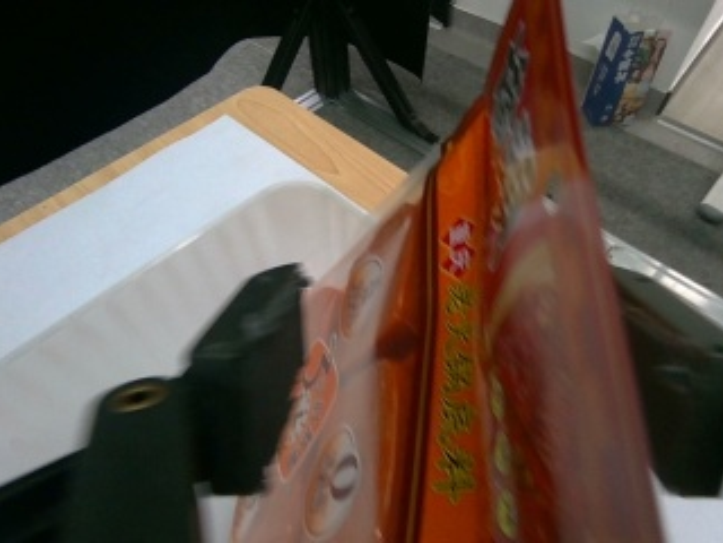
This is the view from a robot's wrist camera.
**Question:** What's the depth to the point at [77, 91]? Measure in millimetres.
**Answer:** 1113 millimetres

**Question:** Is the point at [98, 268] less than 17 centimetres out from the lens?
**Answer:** no

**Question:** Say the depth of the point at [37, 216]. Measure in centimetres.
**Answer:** 38.9 centimetres

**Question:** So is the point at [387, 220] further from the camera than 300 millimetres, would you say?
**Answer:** no

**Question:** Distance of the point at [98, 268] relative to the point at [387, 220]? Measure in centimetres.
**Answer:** 23.7 centimetres

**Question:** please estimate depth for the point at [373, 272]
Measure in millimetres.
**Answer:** 194 millimetres

